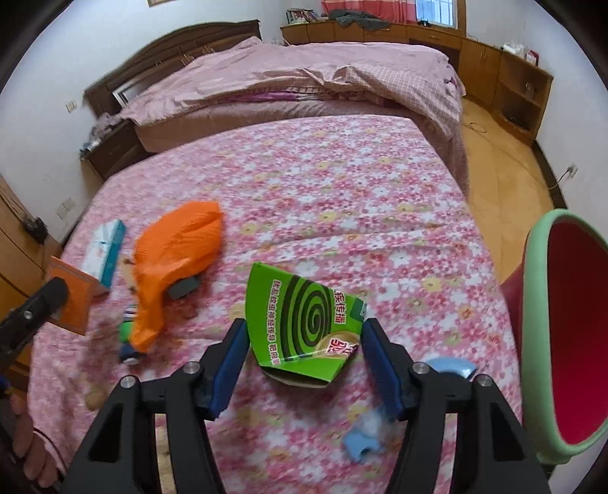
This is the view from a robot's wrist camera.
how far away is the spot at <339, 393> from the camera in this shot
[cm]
~10.9 cm.
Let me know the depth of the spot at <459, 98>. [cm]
~63.2 cm.
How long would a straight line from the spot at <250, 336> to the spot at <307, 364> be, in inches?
~1.2 in.
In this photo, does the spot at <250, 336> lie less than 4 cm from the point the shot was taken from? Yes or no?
No.
